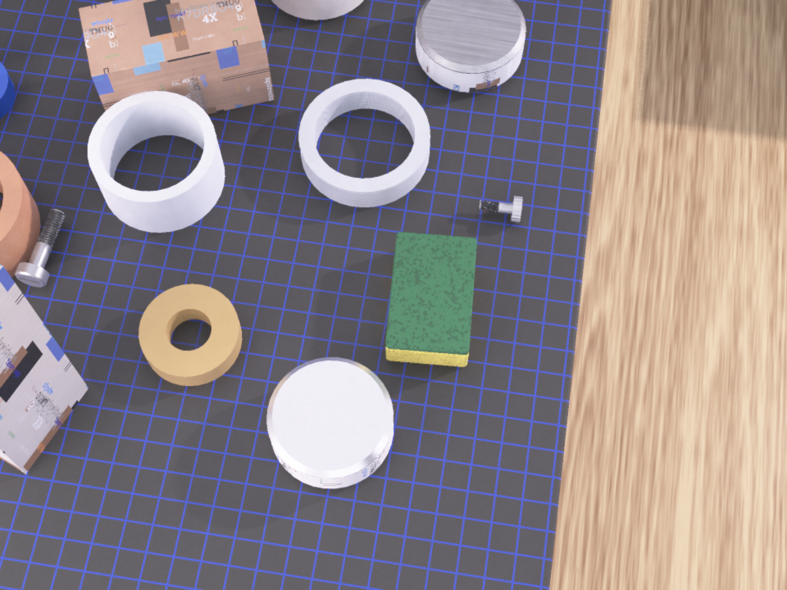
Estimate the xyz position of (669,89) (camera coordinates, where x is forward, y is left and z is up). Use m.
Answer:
(1.801, -0.411, 0.306)

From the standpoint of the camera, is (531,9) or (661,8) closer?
(531,9)

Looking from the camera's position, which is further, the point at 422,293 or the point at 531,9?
the point at 531,9

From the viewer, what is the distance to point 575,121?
940 mm

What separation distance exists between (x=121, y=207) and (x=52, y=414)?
15.9cm

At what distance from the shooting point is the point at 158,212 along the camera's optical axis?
2.867 feet

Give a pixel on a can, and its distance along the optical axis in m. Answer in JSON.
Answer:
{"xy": [330, 422], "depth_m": 0.806}

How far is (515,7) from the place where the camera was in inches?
37.05

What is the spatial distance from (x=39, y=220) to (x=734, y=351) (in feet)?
3.395

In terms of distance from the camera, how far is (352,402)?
0.811 metres

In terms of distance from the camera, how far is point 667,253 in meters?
1.692

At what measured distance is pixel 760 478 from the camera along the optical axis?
1.562 metres

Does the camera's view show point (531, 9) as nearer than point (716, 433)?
Yes

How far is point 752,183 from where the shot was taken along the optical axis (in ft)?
5.699

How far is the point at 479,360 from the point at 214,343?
18.8 centimetres

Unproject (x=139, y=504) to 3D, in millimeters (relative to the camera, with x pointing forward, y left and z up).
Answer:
(819, 172, -142)

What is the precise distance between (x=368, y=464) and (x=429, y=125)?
268 mm

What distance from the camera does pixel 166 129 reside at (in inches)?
36.58
